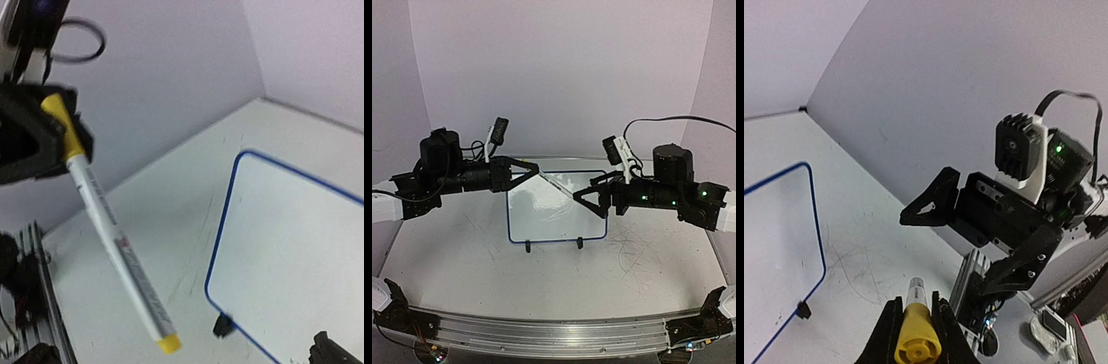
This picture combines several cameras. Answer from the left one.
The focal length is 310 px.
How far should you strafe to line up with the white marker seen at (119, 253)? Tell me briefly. 30mm to the left.
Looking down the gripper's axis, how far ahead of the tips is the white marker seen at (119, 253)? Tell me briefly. 44mm or so.
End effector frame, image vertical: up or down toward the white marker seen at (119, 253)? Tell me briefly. Up from the camera's view.
